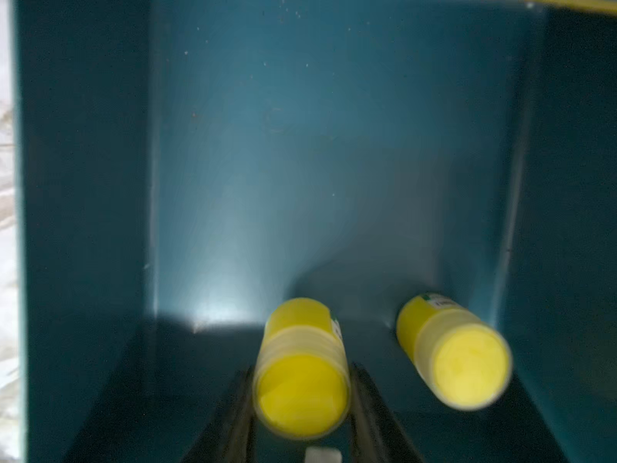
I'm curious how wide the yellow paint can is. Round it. 3 centimeters
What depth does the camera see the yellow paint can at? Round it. 8 centimeters
